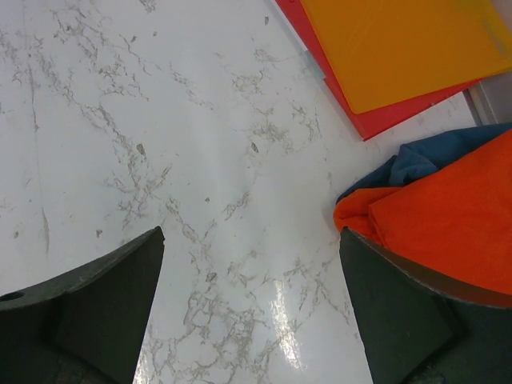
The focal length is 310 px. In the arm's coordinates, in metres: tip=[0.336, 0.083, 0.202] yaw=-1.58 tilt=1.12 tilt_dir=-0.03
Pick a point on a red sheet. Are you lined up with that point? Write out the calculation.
Red sheet: at (370, 123)
Spot straight below the gripper: (245, 257)
Error right in the image ≈ 0.142 m
Error up in the image ≈ 0.147 m
Image right, in the arm's axes = (cos(yaw), sin(yaw)) = (cos(-1.58), sin(-1.58)) = (-0.009, -1.000)
Image up, in the arm's axes = (-sin(yaw), cos(yaw)) = (1.000, -0.009)
Move = error right * image right + error up * image up = 0.142 * (-0.009, -1.000) + 0.147 * (1.000, -0.009) = (0.146, -0.143) m
Target = tip + move = (0.336, 0.083) + (0.146, -0.143) = (0.482, -0.060) m
Length of the move = sqrt(0.146^2 + (-0.143)^2) = 0.204 m
Lined up (within 0.02 m)? 0.204 >= 0.02, so no
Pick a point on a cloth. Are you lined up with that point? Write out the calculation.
Cloth: at (422, 158)
Spot straight below the gripper: (245, 257)
Error right in the image ≈ 0.179 m
Error up in the image ≈ 0.096 m
Image right, in the arm's axes = (cos(yaw), sin(yaw)) = (cos(-1.58), sin(-1.58)) = (-0.009, -1.000)
Image up, in the arm's axes = (-sin(yaw), cos(yaw)) = (1.000, -0.009)
Move = error right * image right + error up * image up = 0.179 * (-0.009, -1.000) + 0.096 * (1.000, -0.009) = (0.094, -0.180) m
Target = tip + move = (0.336, 0.083) + (0.094, -0.180) = (0.430, -0.097) m
Length of the move = sqrt(0.094^2 + (-0.180)^2) = 0.203 m
Lined up (within 0.02 m)? 0.203 >= 0.02, so no
